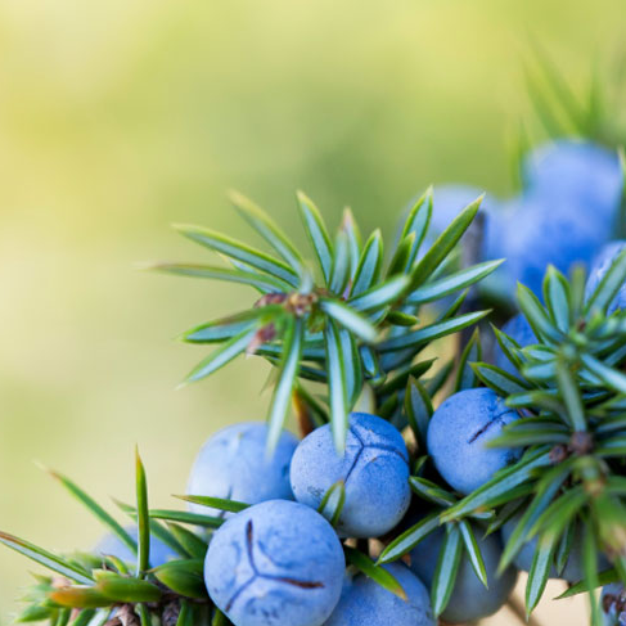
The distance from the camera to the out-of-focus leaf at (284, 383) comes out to 6 cm.
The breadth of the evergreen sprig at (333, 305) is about 2 cm.
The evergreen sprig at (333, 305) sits 6 cm from the camera.
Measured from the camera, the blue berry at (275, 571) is 7 cm away.
